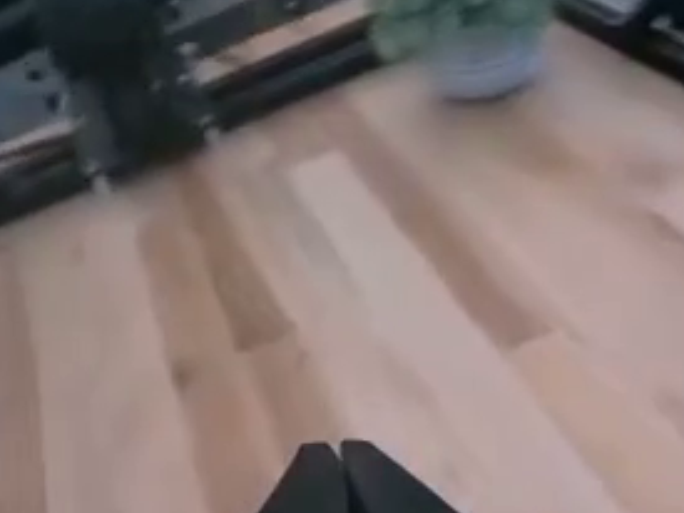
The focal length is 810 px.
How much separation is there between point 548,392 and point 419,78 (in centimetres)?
37.7

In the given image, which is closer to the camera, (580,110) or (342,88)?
(580,110)

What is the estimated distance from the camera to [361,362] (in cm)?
46.3

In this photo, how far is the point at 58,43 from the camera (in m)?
0.641

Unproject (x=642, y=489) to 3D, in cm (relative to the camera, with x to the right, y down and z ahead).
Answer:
(13.1, 10.3, 36.4)

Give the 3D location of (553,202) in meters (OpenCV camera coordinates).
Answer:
(0.132, -0.032, 0.540)

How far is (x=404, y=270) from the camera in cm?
52.1

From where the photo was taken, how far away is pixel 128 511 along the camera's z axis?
413 millimetres

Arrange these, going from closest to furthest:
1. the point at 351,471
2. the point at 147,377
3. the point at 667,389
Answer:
1. the point at 351,471
2. the point at 667,389
3. the point at 147,377

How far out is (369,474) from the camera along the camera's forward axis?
92mm

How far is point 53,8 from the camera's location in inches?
24.82

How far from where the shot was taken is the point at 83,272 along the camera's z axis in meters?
0.609

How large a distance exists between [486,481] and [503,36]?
352mm

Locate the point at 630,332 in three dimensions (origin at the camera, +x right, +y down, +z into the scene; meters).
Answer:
(0.148, 0.041, 0.438)

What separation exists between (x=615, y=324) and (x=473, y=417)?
0.094 meters

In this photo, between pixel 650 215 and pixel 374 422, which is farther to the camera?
pixel 650 215

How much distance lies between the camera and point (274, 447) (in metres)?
0.427

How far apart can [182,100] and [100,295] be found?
0.218m

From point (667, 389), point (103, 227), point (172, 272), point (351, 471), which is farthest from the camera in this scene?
point (103, 227)

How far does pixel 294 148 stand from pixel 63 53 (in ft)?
0.661

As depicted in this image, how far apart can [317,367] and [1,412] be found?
0.213 m

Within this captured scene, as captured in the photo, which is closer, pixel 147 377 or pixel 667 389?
pixel 667 389

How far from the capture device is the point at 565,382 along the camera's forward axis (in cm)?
42.0
